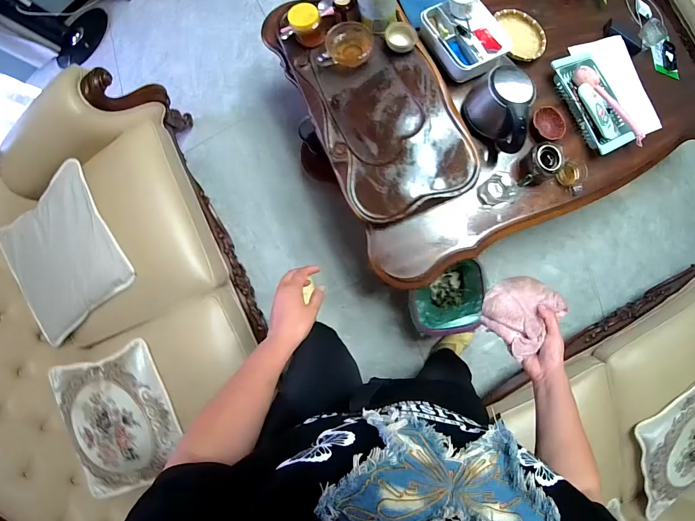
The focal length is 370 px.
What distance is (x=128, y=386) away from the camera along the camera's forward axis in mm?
853

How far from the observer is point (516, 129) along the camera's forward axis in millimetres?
663

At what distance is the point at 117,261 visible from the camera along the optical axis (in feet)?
2.960

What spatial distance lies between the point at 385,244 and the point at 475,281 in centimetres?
39.6

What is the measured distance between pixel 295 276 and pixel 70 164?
85.5cm

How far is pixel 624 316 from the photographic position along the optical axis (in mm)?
1073

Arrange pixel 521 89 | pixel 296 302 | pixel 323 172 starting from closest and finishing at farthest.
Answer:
pixel 296 302
pixel 521 89
pixel 323 172

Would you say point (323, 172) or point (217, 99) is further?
point (217, 99)

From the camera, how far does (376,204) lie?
0.814 metres

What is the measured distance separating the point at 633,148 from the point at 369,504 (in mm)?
1066

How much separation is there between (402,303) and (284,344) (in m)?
0.911

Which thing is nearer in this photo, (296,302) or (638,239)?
(296,302)

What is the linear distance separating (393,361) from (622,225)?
1115 mm

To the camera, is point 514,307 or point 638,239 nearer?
point 514,307

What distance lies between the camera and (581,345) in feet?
3.607

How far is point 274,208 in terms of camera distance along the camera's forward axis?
140.1 centimetres

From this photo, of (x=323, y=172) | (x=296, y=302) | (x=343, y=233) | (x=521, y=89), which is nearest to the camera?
(x=296, y=302)

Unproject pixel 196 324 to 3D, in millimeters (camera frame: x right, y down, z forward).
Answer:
(-410, 175, 946)

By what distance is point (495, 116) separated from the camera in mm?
742

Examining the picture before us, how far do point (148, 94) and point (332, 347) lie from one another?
0.981 m

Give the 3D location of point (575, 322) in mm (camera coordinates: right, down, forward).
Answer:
(950, 253, 1327)

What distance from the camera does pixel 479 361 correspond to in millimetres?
1367

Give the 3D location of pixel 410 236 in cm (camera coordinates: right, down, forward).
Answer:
(14.8, -5.5, 86.7)
